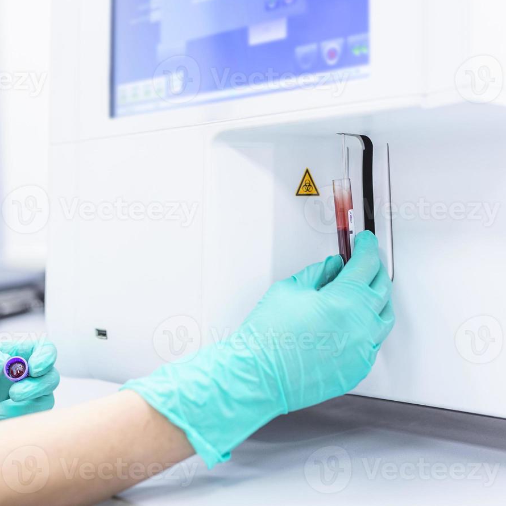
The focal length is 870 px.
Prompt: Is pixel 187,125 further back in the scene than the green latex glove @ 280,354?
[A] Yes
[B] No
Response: A

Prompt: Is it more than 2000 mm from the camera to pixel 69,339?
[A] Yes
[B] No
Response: B

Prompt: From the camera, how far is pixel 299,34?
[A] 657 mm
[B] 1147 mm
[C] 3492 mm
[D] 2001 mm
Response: A

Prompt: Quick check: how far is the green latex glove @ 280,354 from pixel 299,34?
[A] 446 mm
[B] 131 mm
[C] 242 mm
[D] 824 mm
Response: C

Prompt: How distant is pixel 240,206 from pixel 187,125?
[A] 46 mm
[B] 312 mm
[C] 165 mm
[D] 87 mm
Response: D

